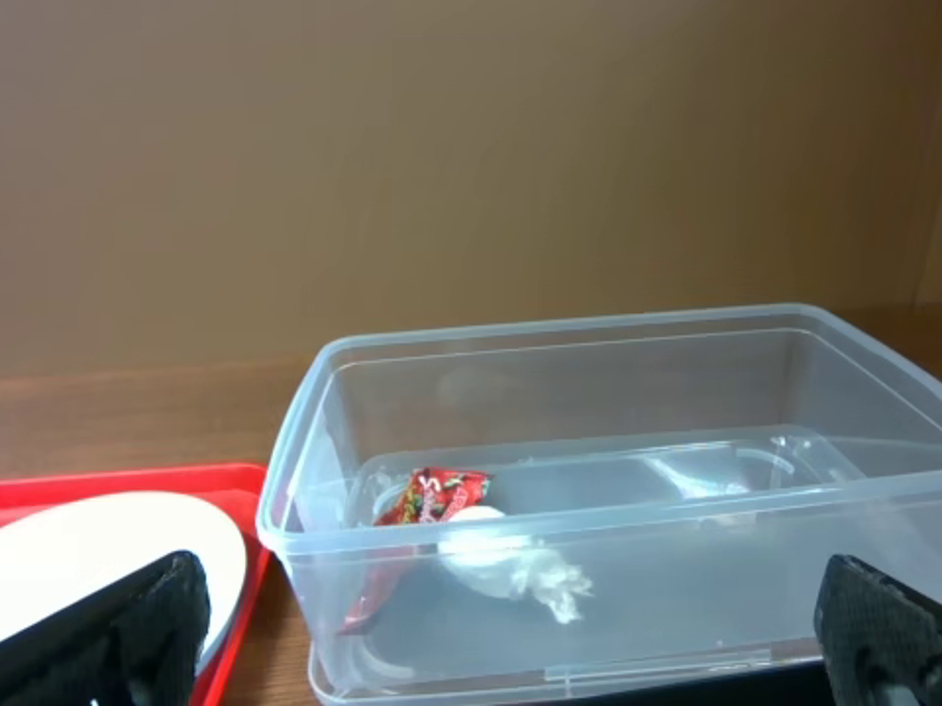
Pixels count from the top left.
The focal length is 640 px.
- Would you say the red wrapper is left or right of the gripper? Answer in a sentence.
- The answer is left.
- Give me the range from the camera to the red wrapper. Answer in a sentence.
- Its depth is about 38.9 cm.
